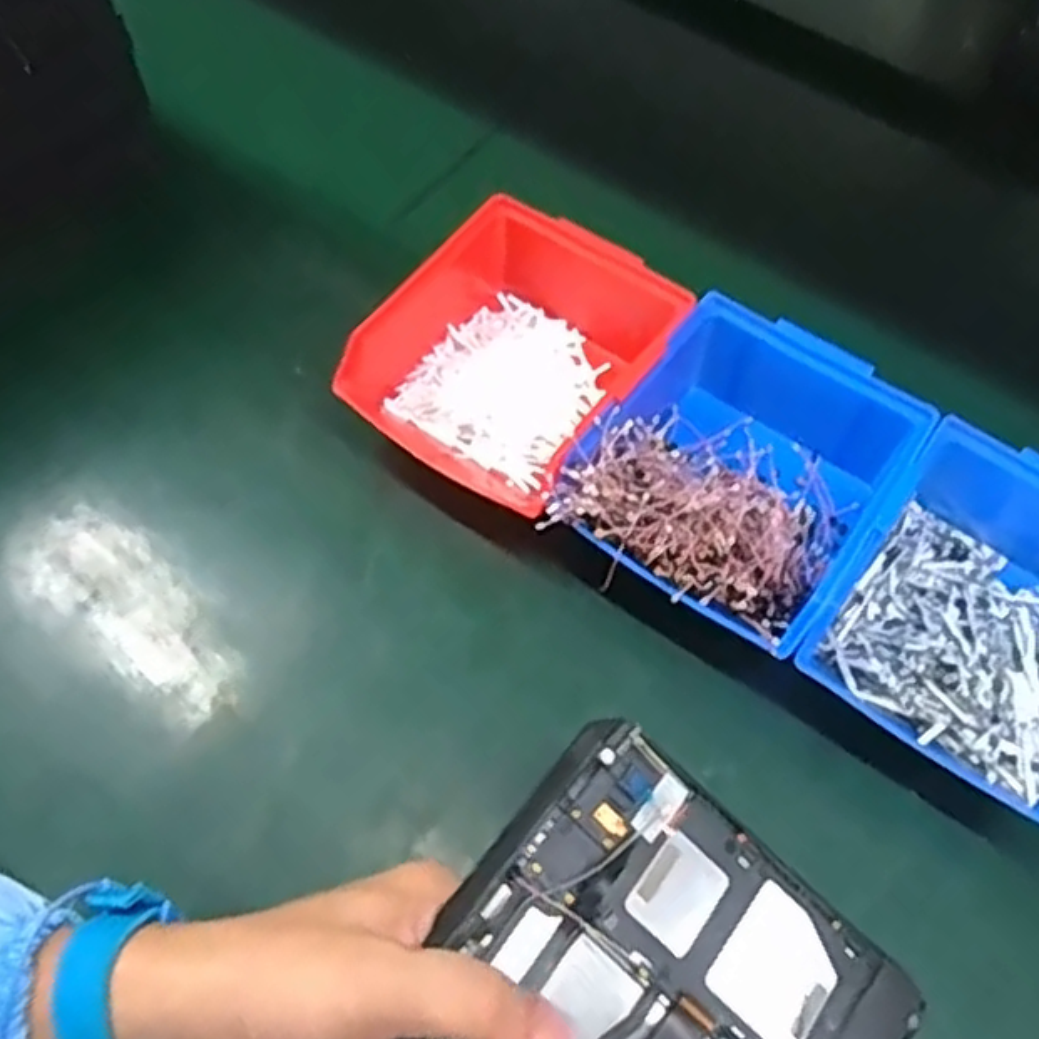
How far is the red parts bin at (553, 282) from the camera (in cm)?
48.6
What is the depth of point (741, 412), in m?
0.417
